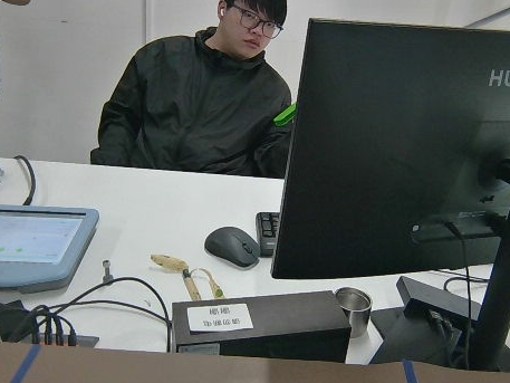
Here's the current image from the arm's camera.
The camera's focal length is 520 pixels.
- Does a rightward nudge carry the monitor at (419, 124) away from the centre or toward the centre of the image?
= away from the centre
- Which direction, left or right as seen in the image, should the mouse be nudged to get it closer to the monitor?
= right
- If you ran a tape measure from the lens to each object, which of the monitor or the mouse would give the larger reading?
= the mouse
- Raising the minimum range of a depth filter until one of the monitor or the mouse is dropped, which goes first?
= the monitor
